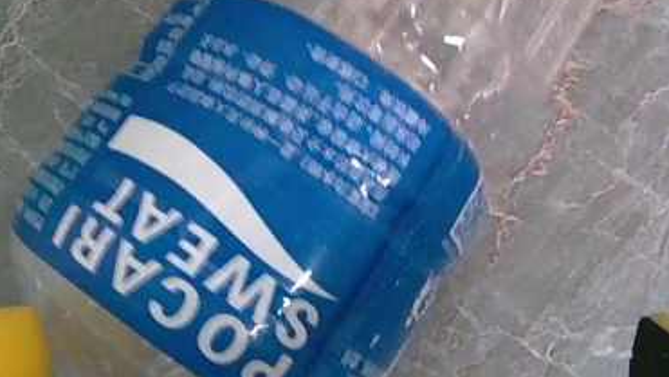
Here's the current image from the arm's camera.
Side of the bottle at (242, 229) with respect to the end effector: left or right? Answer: left
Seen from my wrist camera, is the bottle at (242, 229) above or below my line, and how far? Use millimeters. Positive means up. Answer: 19
